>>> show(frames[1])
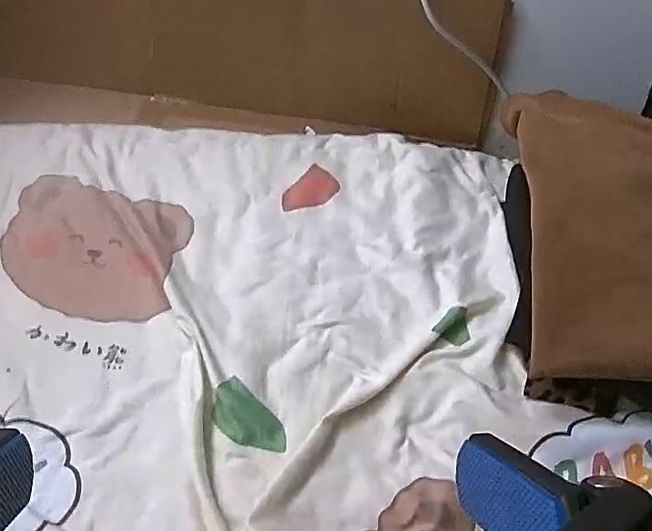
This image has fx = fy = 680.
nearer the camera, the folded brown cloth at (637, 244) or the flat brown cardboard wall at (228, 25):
folded brown cloth
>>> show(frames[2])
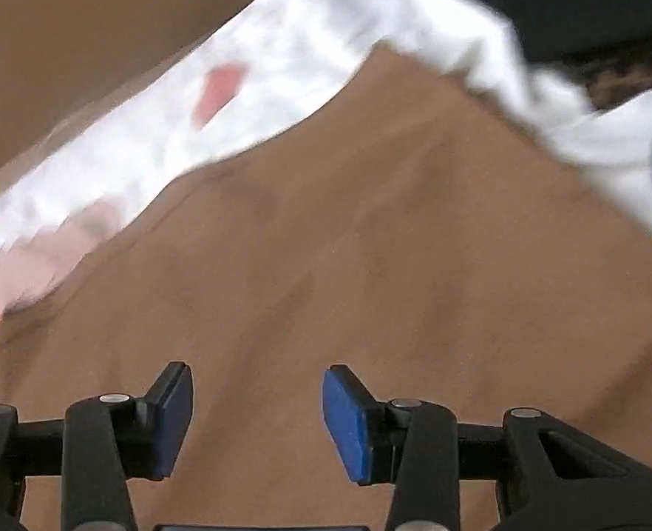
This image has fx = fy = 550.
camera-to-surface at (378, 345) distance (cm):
26.9
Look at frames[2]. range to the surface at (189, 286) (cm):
33.4
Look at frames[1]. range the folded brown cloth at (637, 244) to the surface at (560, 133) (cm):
13.5
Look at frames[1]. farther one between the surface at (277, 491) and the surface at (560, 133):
surface at (560, 133)
